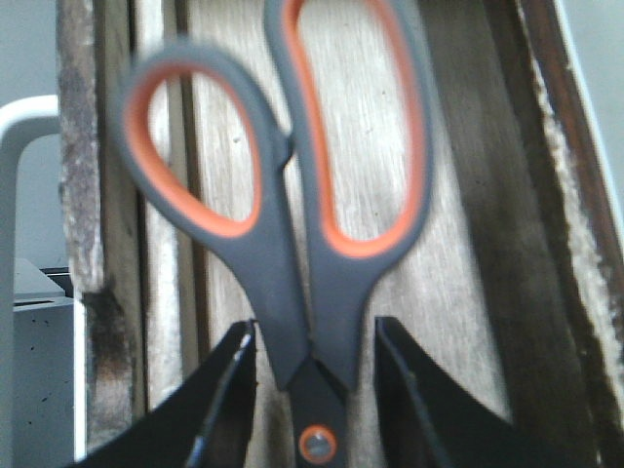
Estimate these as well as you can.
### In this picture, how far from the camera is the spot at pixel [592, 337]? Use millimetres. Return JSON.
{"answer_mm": 105}

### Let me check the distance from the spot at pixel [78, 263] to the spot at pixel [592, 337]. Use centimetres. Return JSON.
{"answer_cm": 11.4}

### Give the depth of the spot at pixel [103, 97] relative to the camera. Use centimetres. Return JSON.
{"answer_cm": 12.1}

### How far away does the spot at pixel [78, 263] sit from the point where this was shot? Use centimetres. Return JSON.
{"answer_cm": 10.8}

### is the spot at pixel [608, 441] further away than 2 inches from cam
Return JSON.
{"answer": true}

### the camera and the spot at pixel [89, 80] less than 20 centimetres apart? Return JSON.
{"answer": true}

